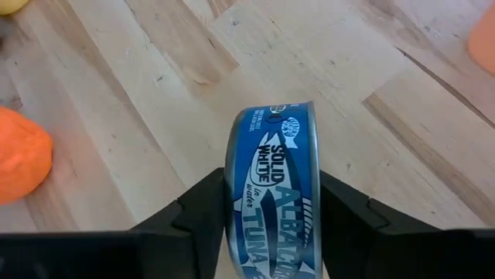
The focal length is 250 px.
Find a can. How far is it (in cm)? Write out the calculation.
Location: (272, 165)
Opposite edges: (226, 192), (319, 190)
Apparent size = sqrt((319 - 226)**2 + (192 - 190)**2) = 93 px
True size ~ 3.2 cm
Distance from the camera = focal length * true size / apparent size = 250 * 3.2 / 93 = 8.6 cm
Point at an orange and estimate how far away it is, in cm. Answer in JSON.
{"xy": [26, 144], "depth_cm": 18.4}
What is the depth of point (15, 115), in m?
0.19
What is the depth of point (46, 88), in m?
0.23
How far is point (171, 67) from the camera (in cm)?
20.7
